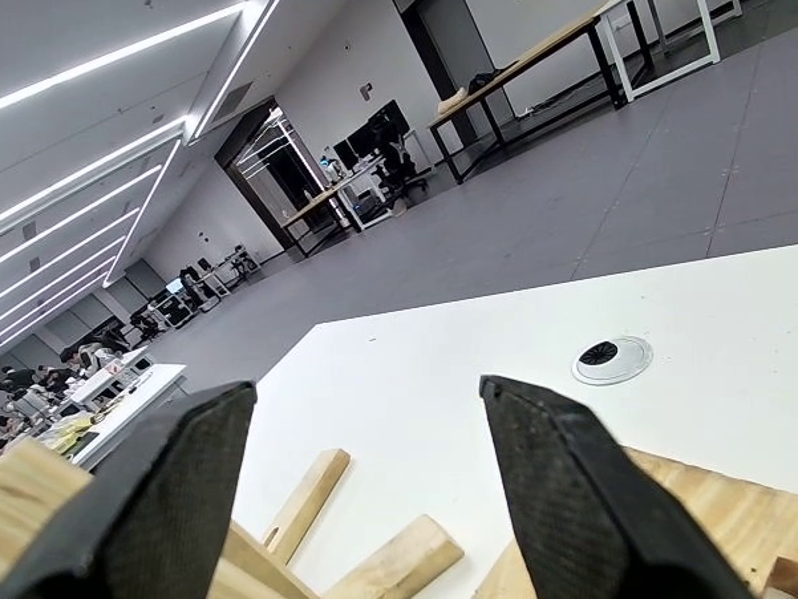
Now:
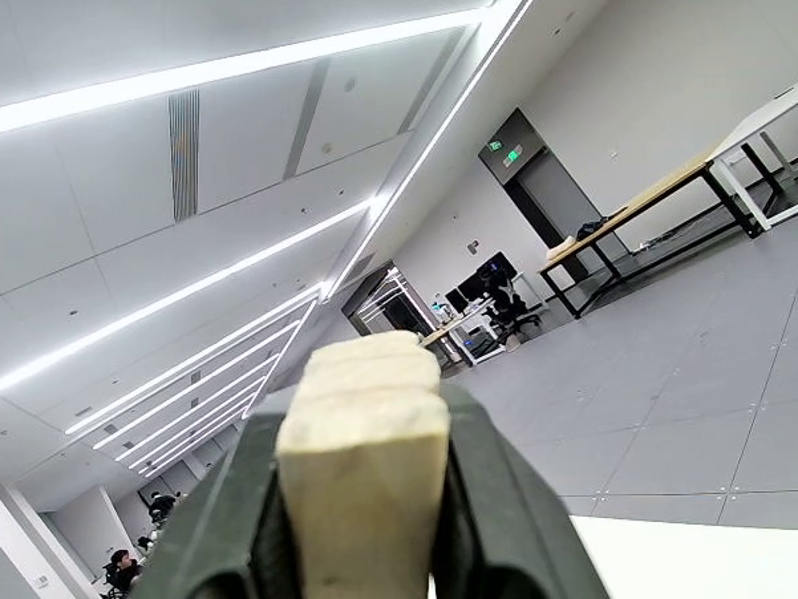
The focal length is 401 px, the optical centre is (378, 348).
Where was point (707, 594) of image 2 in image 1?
[476, 339]
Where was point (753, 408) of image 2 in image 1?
[577, 259]
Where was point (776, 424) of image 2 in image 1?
[590, 271]
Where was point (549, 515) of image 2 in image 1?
on the gripper
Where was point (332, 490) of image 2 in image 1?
out of view
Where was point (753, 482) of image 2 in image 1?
hidden
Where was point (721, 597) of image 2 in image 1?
[485, 339]
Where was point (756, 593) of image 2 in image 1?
[508, 332]
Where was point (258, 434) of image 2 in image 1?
on the gripper
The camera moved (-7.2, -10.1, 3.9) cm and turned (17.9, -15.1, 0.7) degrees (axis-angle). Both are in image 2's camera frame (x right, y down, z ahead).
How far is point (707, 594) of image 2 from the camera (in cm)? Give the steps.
Same point in image 1: (476, 339)
Lens distortion: small
Without the rotation = (476, 339) rotated by (-17.9, 15.1, -0.7) degrees = (608, 473)
Shift in y = 473 − 594 = -121 px
Pixels from centre = 473 − 348 = 125 px
Depth = (focal length × move down − pixels from centre × move ahead) ÷ shift = (401 × (-10.1) − 125 × 3.9) ÷ (-121) = (-4050.1 − 487.5) ÷ (-121) = -4537.6 ÷ (-121) = 37.5 cm
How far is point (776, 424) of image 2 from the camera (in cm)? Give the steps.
Same point in image 1: (590, 271)
Lens distortion: small
Without the rotation = (590, 271) rotated by (-17.9, 15.1, -0.7) degrees = (747, 392)
Shift in y = 392 − 424 = -32 px
Pixels from centre = 392 − 348 = 44 px
Depth = (focal length × move down − pixels from centre × move ahead) ÷ shift = (401 × (-10.1) − 44 × 3.9) ÷ (-32) = (-4050.1 − 171.6) ÷ (-32) = -4221.7 ÷ (-32) = 131.9 cm
